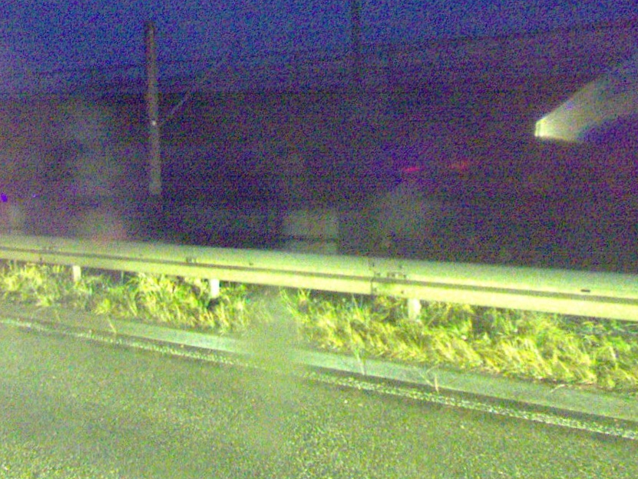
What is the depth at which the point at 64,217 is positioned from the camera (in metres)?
36.3

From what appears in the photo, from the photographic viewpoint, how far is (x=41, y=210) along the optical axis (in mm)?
36934

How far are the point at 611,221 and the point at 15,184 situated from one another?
21568mm

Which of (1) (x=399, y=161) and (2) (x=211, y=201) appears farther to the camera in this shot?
(2) (x=211, y=201)

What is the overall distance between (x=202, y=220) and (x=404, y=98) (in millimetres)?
15262

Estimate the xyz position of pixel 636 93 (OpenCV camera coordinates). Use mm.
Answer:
(5717, -2683, 15708)

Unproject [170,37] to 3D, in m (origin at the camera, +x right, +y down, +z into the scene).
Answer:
(-2.91, -3.90, 14.81)

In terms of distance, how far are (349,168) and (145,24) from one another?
1428cm

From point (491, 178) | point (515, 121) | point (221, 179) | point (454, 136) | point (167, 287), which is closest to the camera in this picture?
point (167, 287)

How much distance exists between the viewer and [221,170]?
1204 inches

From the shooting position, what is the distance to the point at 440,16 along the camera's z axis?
2503 cm

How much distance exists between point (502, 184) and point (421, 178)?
2.55 m

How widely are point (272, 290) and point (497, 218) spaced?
17.9m

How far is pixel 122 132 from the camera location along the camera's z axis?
78.2 feet

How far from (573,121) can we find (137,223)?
68.7 ft

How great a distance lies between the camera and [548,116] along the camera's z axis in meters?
16.6

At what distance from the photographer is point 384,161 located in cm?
2693

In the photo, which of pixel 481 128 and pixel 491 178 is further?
pixel 491 178

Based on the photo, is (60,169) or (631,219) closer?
(631,219)

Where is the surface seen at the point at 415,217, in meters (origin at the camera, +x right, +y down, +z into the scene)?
(3.03, -0.76, 26.60)

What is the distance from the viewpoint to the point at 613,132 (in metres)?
17.6

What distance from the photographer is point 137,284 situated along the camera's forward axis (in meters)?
8.14

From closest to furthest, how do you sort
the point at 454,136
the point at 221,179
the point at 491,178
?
the point at 454,136
the point at 491,178
the point at 221,179
